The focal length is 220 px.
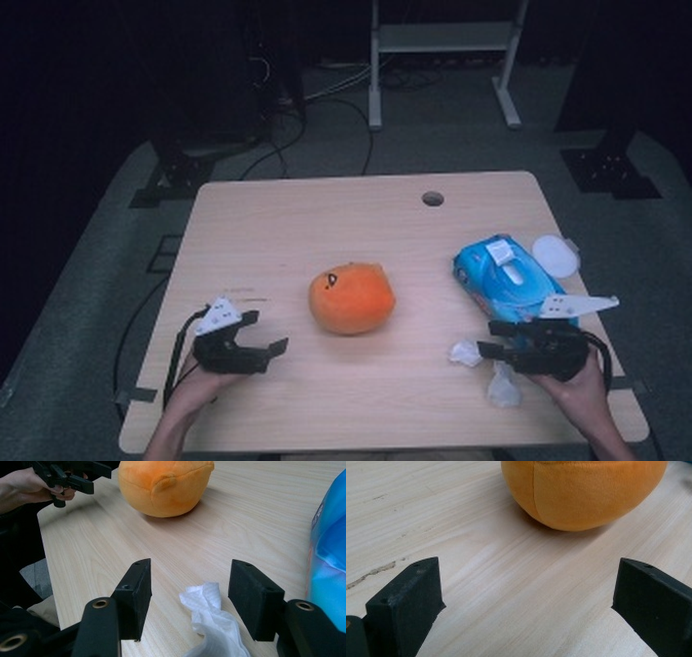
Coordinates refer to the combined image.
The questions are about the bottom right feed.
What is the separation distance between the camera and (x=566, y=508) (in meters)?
0.153

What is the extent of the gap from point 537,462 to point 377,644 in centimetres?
12.7

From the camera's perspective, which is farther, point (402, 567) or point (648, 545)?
point (648, 545)

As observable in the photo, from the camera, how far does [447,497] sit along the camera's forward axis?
21.6 centimetres

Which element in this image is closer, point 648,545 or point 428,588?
point 428,588

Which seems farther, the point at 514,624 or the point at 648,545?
the point at 648,545

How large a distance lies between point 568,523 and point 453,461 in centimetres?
17.3

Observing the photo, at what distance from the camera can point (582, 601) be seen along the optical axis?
0.533 feet

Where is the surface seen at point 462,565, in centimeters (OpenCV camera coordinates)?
(-4.3, 0.5, 16.7)

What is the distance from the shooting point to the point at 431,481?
229 mm

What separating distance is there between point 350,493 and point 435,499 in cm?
7.9

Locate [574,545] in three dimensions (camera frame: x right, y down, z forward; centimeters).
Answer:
(4.8, -1.2, 19.8)

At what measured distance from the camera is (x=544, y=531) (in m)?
0.204

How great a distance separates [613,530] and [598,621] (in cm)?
10.3

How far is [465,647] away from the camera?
0.130 metres

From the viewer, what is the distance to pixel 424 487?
22.1cm

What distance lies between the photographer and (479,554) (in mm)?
176
